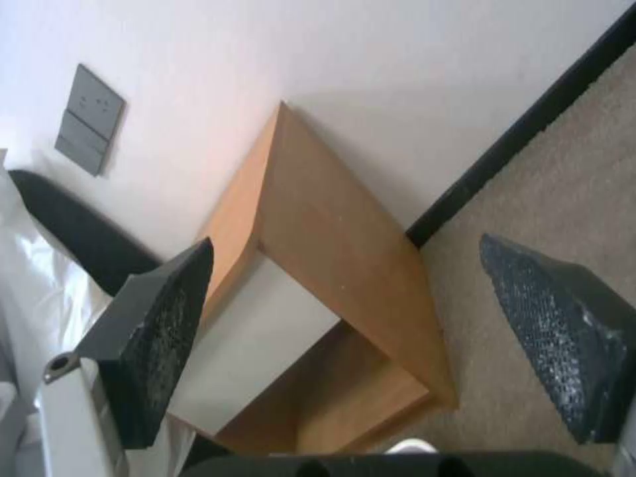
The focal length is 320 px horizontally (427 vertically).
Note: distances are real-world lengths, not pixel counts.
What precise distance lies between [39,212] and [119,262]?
178 millimetres

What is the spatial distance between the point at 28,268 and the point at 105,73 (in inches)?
13.86

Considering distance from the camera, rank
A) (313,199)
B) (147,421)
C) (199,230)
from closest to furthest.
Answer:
(147,421) → (313,199) → (199,230)

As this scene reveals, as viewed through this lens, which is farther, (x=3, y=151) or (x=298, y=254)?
(x=3, y=151)

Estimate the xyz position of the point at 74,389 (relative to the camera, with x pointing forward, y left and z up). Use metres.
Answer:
(0.067, 0.052, -0.024)

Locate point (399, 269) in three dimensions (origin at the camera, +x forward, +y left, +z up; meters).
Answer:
(0.665, -0.166, -0.048)

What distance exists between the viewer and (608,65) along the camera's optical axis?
628mm

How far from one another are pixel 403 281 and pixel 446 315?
4.63 inches

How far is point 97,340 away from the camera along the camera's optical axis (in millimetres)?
78

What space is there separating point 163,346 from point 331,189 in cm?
53.4

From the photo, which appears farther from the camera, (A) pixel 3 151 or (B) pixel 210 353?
(A) pixel 3 151

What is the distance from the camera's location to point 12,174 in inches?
27.56

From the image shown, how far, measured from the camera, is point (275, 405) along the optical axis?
0.795m

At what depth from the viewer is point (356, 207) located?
65.8cm

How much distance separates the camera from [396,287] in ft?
2.017

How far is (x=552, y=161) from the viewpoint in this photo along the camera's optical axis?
0.638 m

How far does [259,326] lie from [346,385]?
1.083ft

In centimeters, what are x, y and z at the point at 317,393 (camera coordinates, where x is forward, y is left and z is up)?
(79.5, 0.5, -29.0)

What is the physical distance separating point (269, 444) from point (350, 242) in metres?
0.423

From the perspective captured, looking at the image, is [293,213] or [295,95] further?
[295,95]

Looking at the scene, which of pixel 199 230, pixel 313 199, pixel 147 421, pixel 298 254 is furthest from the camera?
pixel 199 230

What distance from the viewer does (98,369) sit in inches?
2.86

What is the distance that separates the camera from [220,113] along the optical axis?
2.146ft
